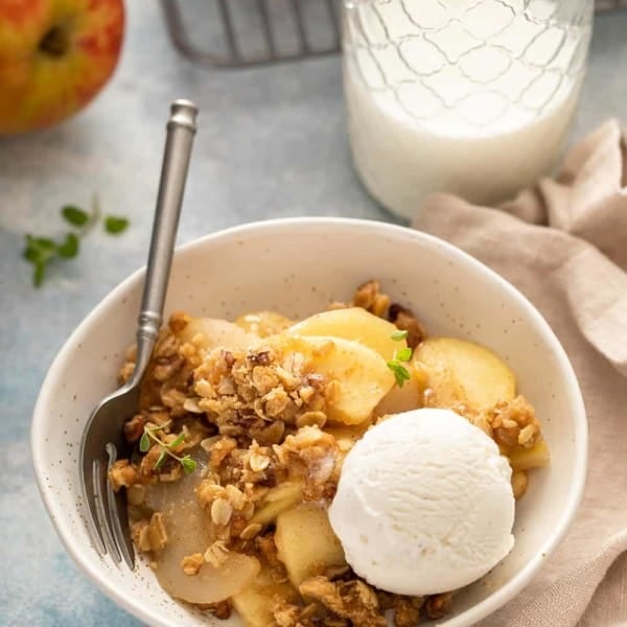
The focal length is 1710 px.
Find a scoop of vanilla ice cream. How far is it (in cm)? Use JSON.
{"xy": [423, 503], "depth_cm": 47.0}
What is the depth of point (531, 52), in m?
0.574
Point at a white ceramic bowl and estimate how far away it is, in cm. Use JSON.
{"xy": [307, 289], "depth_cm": 56.5}
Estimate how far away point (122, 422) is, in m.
0.521
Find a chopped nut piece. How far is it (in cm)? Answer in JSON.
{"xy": [408, 324], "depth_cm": 54.5}
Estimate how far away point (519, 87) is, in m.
0.582
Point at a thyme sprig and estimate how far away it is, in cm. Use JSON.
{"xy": [400, 360], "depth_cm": 50.7}
